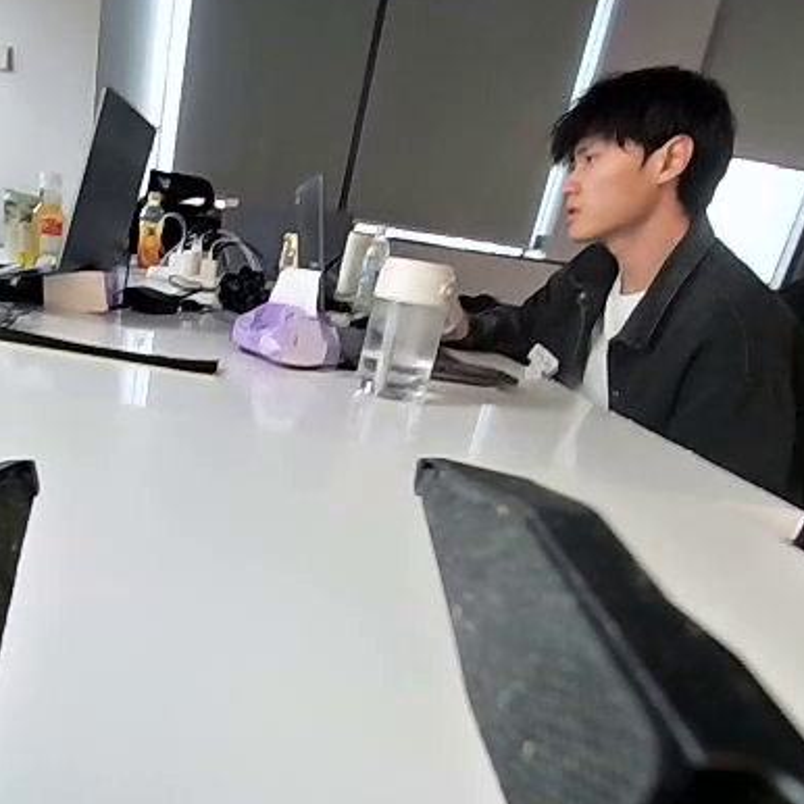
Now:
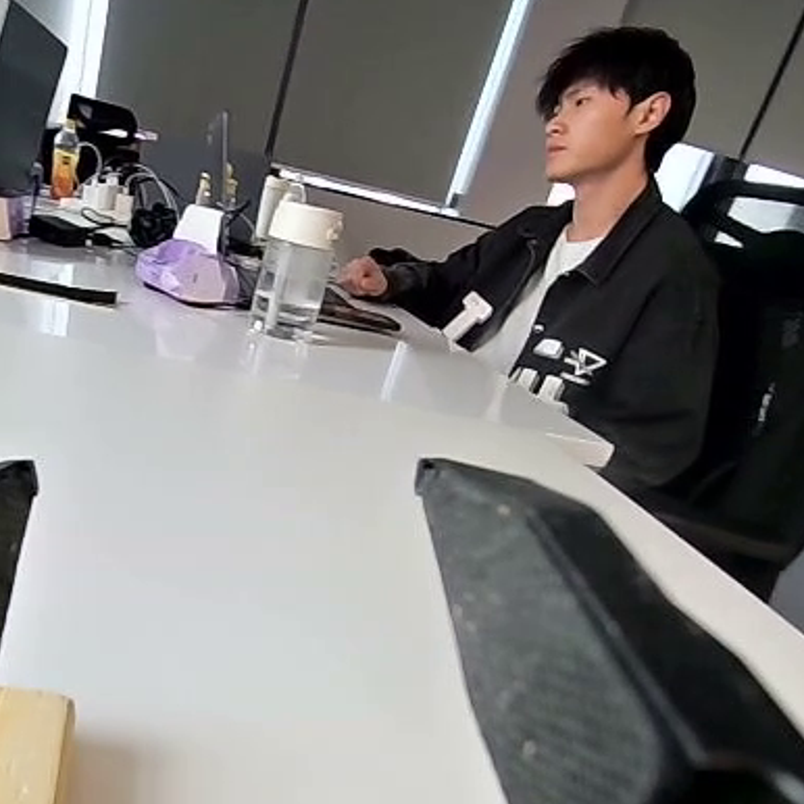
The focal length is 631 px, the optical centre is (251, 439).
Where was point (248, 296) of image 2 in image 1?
[351, 356]
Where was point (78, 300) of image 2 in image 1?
[180, 370]
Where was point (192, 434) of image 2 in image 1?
[327, 518]
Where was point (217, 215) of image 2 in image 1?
[315, 276]
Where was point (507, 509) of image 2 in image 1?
on the gripper
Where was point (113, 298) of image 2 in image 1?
[215, 367]
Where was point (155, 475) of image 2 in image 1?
[298, 574]
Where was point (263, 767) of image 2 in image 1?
out of view
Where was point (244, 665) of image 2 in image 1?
out of view
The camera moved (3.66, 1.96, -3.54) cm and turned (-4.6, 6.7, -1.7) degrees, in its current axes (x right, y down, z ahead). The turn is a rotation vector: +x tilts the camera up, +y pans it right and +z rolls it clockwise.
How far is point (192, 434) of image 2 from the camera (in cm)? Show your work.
Match in image 1: (327, 518)
Lens distortion: small
With the camera's turn undone = (327, 518) rotated by (4.6, -6.7, 1.7) degrees = (251, 468)
Shift in x = 251 - 192 = 59 px
Pixels from centre = 251 - 251 = 0 px
Depth = (focal length * move right - pixels from centre * move ahead) / shift = (631 * 3.66 - 0 * (-3.54)) / 59 = (2309.46 - 0) / 59 = 2309.46 / 59 = 39.1 cm
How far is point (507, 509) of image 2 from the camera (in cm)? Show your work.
Match in image 1: it moves with the camera, so can't triangulate
Depth by eye ≈ 7.3 cm
